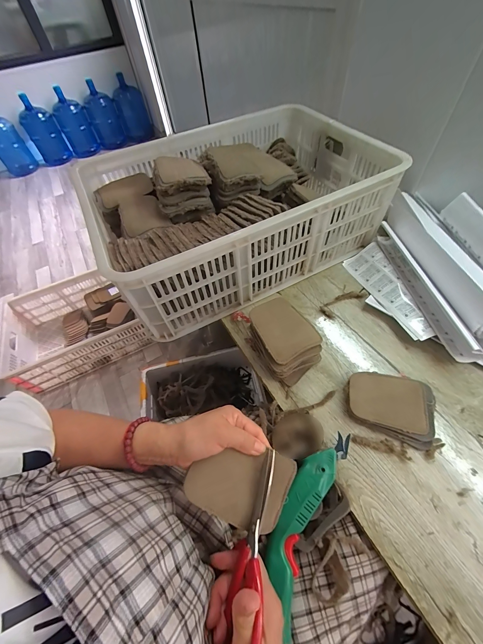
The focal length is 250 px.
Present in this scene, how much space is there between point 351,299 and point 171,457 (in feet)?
1.53

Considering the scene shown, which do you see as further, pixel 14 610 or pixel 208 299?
pixel 208 299

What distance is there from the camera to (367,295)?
1.845 ft

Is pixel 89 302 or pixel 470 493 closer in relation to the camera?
pixel 470 493

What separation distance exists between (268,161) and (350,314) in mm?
447

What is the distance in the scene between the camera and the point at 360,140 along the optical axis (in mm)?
584

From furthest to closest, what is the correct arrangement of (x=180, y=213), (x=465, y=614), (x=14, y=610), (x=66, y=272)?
(x=66, y=272) > (x=180, y=213) > (x=465, y=614) > (x=14, y=610)

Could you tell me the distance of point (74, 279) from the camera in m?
1.25

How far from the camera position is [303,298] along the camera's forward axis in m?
0.58

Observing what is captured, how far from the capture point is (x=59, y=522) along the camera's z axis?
0.18 metres

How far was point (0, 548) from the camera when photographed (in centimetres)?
15.1

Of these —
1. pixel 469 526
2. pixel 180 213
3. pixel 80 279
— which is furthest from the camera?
pixel 80 279

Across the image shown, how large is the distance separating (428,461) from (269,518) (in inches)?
10.62

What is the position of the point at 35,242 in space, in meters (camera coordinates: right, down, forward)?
(-1.652, -0.641, 2.046)

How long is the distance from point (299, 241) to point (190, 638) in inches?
20.65

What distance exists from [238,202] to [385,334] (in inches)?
15.48

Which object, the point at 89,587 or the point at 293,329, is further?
the point at 293,329

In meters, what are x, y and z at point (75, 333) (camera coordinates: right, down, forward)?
(-0.819, 0.056, 1.257)

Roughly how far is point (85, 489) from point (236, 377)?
32.04 inches

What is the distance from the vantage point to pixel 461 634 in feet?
0.94

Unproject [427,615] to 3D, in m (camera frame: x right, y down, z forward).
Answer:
(0.217, 0.342, 0.297)

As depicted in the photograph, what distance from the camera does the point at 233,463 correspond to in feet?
0.94

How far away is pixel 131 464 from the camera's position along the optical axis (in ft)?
0.95
